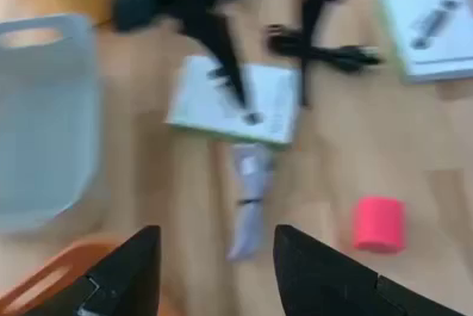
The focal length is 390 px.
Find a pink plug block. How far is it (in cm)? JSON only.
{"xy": [379, 216], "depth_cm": 30.9}
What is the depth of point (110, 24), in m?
0.455
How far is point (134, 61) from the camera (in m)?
0.430
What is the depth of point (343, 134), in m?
0.375
